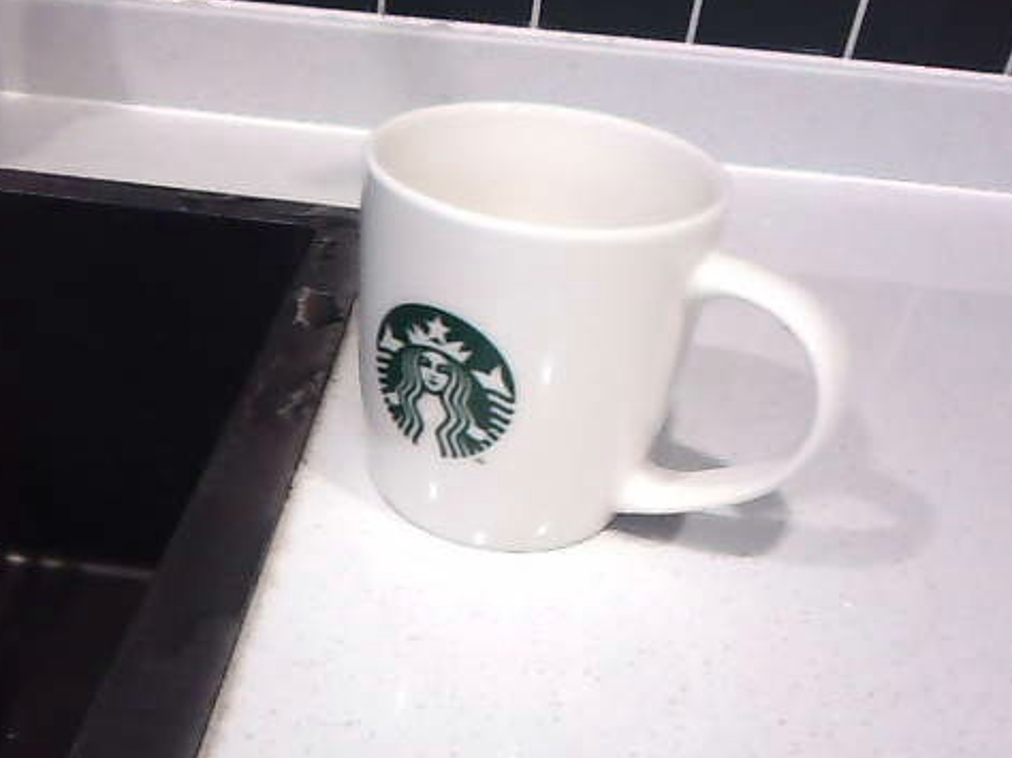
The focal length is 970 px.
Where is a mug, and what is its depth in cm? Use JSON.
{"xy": [539, 261], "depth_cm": 19.9}
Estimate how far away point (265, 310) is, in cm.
42.3
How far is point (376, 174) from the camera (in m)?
0.216
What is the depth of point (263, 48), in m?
0.494
